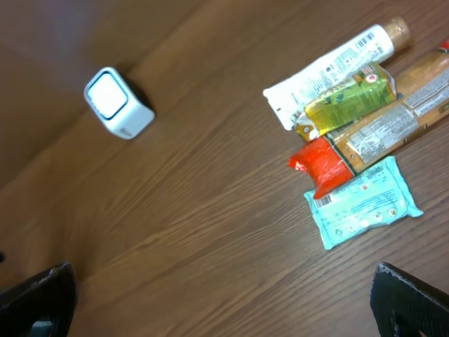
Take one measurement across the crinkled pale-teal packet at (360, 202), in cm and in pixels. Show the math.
Real size ~ 12.5 cm
Edges: (315, 220), (406, 185)
Size in pixels = sqrt((406 - 315)**2 + (220 - 185)**2) = 97 px
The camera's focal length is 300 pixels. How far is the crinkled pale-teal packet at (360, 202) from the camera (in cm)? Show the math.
Distance from the camera = focal length * real size / size in pixels = 300 * 12.5 / 97 = 38.7 cm
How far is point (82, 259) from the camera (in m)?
0.672
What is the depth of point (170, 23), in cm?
64.3
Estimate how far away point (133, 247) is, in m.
0.609
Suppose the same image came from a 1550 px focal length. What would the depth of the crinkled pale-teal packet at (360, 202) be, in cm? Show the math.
Distance from the camera = focal length * real size / size in pixels = 1550 * 12.5 / 97 = 199.7 cm
